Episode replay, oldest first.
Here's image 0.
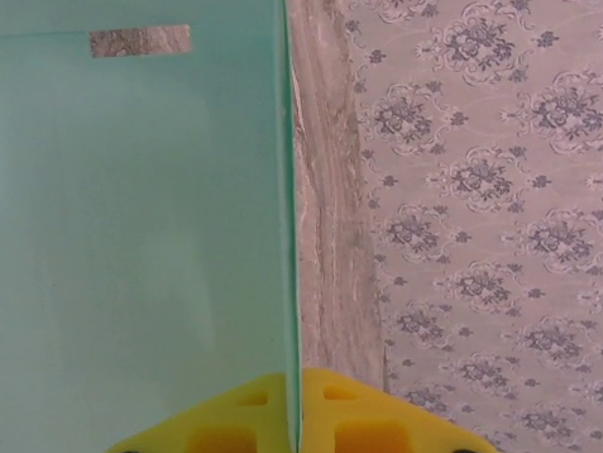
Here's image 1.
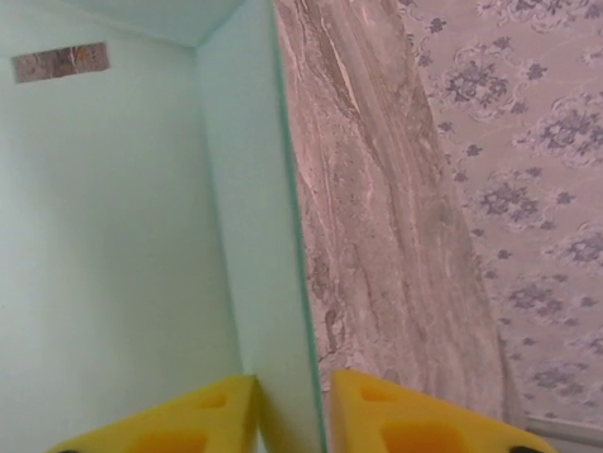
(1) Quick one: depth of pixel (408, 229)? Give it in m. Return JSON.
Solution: {"estimate_m": 0.377}
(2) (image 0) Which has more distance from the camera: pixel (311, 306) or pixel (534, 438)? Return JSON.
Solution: {"estimate": "pixel (534, 438)"}
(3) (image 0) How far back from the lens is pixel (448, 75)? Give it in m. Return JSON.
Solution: {"estimate_m": 0.403}
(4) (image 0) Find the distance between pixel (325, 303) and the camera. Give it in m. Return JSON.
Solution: {"estimate_m": 0.376}
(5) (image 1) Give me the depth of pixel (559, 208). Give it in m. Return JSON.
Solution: {"estimate_m": 0.441}
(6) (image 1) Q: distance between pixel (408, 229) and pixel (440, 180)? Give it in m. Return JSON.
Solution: {"estimate_m": 0.073}
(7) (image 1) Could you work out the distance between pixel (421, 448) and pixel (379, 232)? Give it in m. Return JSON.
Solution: {"estimate_m": 0.273}
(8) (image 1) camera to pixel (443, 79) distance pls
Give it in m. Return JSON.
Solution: {"estimate_m": 0.429}
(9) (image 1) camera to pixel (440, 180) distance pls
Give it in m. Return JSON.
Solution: {"estimate_m": 0.424}
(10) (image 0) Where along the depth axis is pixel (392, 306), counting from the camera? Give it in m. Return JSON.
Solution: {"estimate_m": 0.547}
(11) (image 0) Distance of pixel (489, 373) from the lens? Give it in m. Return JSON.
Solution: {"estimate_m": 0.542}
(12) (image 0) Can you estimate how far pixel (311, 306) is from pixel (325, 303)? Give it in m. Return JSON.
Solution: {"estimate_m": 0.027}
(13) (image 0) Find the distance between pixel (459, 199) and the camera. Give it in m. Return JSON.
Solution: {"estimate_m": 0.455}
